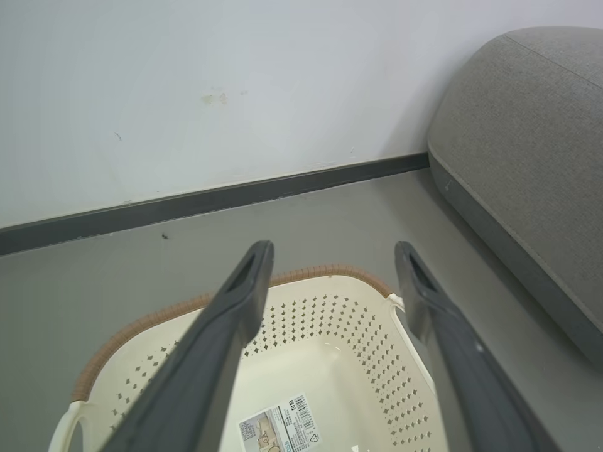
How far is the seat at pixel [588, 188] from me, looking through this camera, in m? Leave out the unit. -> 0.324
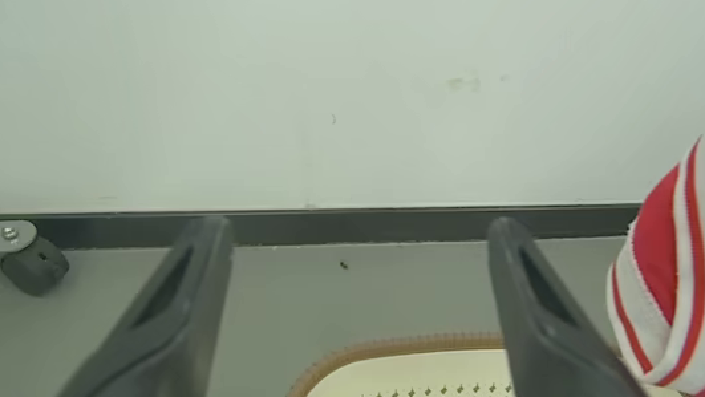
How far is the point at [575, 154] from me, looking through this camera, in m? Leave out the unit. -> 0.683
